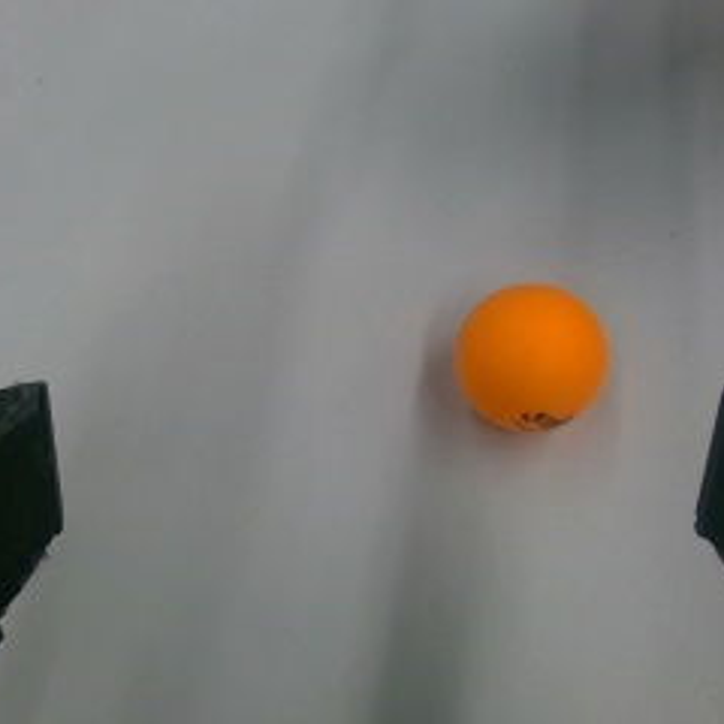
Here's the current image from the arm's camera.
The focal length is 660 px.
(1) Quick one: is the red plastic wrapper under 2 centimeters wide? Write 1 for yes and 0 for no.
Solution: Not found
